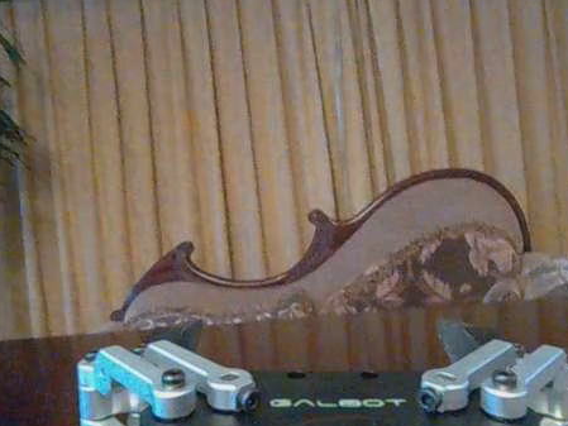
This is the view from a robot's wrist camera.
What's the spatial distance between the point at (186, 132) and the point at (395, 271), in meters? 1.403 meters
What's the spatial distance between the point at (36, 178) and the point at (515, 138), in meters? 2.509 meters
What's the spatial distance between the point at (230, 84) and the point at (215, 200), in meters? 0.605 meters
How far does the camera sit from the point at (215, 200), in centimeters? 257.6 centimeters
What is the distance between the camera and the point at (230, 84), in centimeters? 255.6 centimeters
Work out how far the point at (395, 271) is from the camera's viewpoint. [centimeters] 170.1 centimeters
